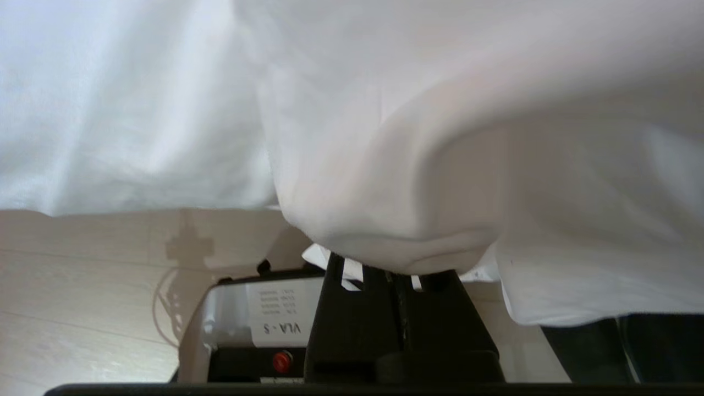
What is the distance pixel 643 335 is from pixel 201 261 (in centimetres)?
92.3

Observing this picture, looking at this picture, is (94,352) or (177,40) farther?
(94,352)

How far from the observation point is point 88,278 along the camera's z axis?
102.1 centimetres

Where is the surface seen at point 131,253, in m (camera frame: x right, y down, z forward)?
(-0.608, 0.145, 0.967)

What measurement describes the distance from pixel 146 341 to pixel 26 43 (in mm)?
999

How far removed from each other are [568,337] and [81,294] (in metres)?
1.245

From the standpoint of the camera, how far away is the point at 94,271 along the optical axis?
101.2 cm

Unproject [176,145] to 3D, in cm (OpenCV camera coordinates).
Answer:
(-9.0, -2.8, 17.9)

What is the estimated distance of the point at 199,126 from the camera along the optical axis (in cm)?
16.7

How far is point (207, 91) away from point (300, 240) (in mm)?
674

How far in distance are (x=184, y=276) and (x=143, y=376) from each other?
12.74 inches

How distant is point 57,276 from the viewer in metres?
1.061

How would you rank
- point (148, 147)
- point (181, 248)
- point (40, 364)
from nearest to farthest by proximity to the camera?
1. point (148, 147)
2. point (181, 248)
3. point (40, 364)

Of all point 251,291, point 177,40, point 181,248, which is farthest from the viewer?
point 181,248

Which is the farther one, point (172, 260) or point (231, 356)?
point (172, 260)

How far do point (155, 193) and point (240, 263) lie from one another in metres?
0.685

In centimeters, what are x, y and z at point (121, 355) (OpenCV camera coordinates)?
(-65.6, 43.6, 99.5)

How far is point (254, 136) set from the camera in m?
0.168

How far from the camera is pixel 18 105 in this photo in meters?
0.200

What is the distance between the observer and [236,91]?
151 millimetres

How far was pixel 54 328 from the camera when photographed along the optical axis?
1.078 meters

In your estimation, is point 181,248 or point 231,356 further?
point 181,248

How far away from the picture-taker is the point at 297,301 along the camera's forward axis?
0.531 metres
